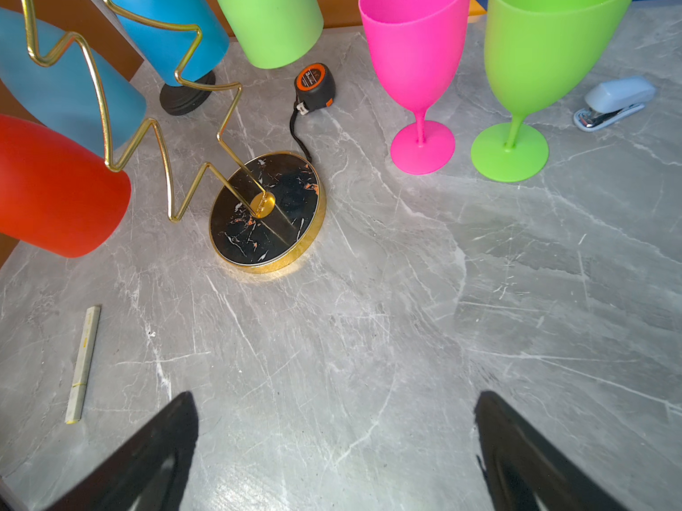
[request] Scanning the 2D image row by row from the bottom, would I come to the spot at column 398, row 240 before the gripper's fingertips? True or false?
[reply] false
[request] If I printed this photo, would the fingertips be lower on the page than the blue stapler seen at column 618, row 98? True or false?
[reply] true
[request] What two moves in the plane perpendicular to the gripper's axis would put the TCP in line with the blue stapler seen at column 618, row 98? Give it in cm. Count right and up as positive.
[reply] [+26.1, +7.2]
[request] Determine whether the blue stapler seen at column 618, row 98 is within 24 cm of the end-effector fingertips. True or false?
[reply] false
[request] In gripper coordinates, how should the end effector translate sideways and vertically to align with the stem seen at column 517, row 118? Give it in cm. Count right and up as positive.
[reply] [+16.2, +5.7]
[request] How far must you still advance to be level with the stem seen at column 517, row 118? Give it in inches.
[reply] 9.0
